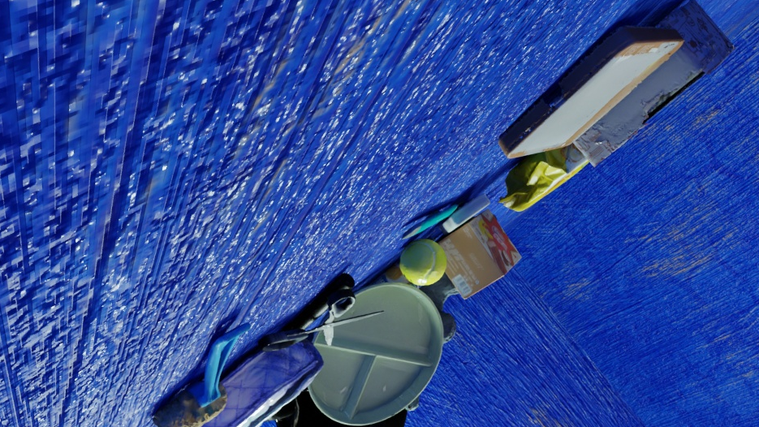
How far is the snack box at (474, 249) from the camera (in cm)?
111.2
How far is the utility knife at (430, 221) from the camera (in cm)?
92.8
